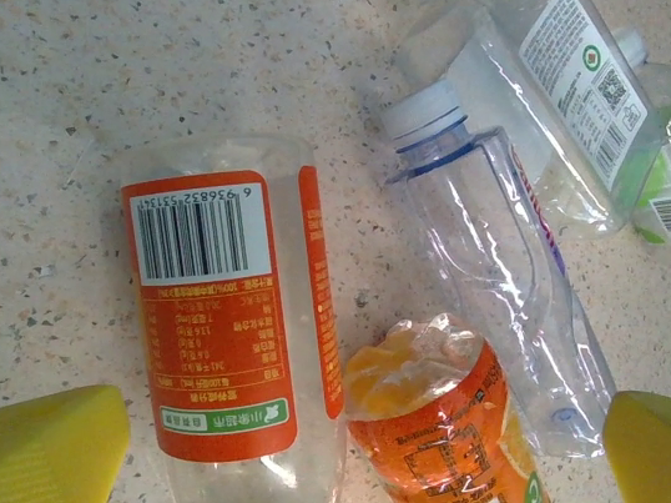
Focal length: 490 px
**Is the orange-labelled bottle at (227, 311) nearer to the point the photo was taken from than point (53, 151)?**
Yes

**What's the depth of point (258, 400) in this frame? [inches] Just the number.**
5.0

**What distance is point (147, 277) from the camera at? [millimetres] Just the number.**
127

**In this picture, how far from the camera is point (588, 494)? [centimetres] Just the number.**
28.9

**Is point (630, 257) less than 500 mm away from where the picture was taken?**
Yes

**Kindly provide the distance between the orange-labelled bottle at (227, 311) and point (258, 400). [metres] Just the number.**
0.024

